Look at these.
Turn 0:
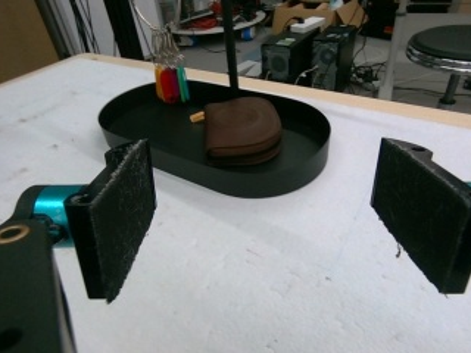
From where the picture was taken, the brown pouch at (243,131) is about thirty-four centimetres away.
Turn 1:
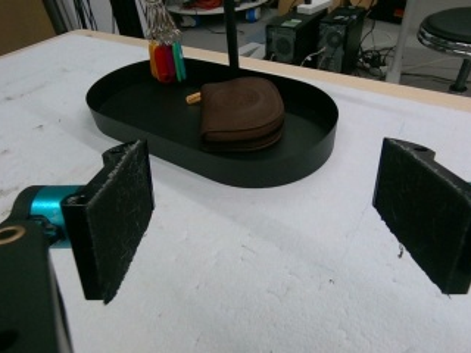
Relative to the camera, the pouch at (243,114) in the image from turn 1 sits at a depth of thirty-one centimetres.
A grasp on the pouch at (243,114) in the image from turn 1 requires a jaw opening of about eight centimetres.
